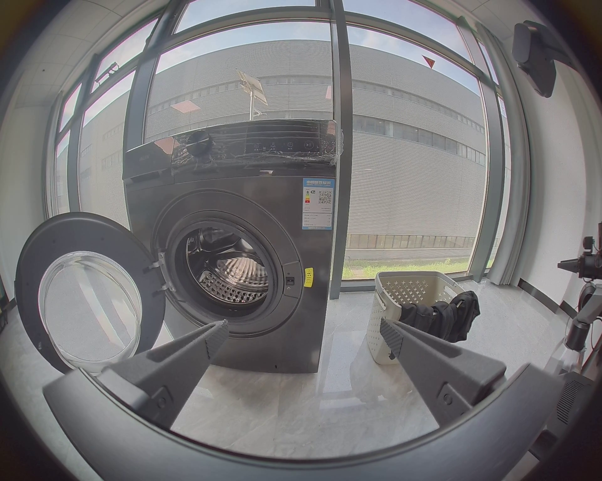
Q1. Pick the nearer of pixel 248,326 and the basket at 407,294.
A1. Pixel 248,326 is nearer the lens.

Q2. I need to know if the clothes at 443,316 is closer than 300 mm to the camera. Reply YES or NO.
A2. NO

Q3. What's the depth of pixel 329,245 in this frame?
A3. 367 mm.

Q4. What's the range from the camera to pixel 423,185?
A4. Somewhere near 939 mm.

